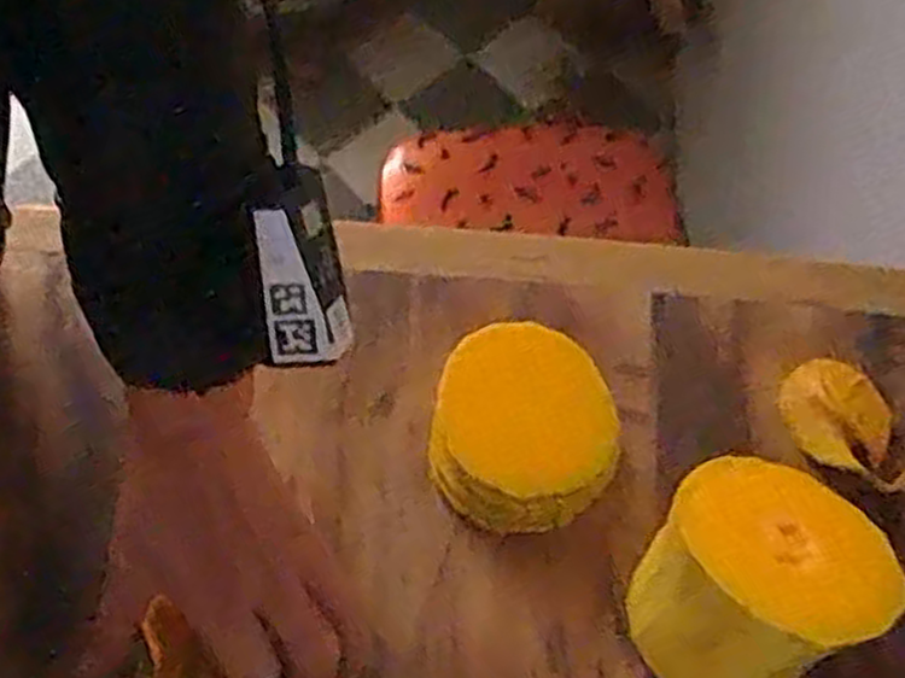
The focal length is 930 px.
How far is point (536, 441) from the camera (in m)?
0.434
